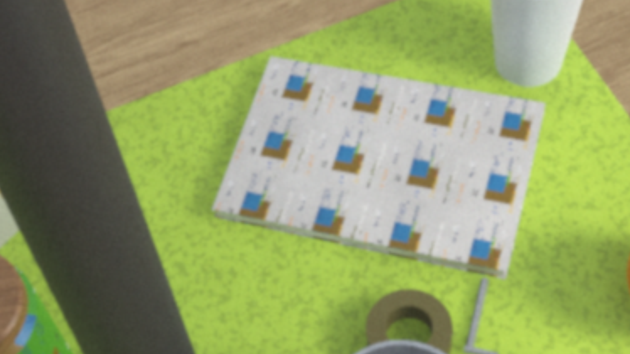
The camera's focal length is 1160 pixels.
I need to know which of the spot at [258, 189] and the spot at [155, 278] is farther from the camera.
spot at [258, 189]
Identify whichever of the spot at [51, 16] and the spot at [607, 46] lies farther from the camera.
spot at [607, 46]
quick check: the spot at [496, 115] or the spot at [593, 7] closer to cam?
spot at [496, 115]
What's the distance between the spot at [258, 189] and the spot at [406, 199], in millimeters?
109
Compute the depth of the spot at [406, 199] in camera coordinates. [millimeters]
845
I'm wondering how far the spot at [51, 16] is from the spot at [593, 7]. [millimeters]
1802
